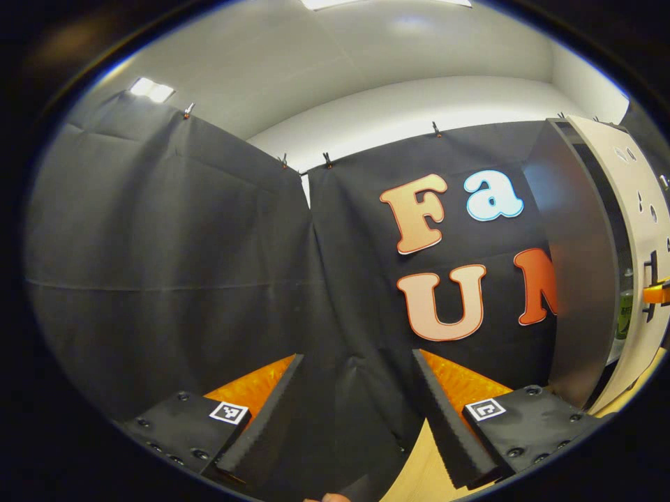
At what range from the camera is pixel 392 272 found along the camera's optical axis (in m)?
0.815

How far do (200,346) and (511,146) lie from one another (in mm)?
1229

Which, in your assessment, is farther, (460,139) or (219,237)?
(460,139)

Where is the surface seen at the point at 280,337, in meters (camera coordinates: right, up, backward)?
(-0.156, -0.273, -0.569)

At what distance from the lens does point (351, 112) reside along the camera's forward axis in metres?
1.588

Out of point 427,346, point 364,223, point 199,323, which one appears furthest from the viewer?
point 364,223

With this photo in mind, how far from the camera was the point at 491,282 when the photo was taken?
2.010ft

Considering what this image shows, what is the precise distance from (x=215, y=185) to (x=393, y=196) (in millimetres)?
647

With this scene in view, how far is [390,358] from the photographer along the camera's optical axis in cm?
79.2

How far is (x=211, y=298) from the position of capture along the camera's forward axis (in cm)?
43.5

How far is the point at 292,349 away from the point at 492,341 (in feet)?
2.214

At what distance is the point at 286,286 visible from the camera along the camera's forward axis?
0.675 metres

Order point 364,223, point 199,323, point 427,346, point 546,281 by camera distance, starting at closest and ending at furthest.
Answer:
point 199,323 → point 546,281 → point 427,346 → point 364,223

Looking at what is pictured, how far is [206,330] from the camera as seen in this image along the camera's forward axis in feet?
1.291

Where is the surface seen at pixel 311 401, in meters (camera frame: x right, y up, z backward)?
(-0.087, -0.526, -0.538)

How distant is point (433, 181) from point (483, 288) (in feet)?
1.620

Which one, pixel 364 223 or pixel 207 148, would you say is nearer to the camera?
pixel 207 148

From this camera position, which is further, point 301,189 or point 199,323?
point 301,189

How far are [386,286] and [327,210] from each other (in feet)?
1.447

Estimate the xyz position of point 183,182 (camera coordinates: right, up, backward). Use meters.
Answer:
(-0.364, 0.182, -0.416)

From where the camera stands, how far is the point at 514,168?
58.6 centimetres

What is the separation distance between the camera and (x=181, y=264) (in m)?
0.389

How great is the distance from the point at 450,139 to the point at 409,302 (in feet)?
2.569
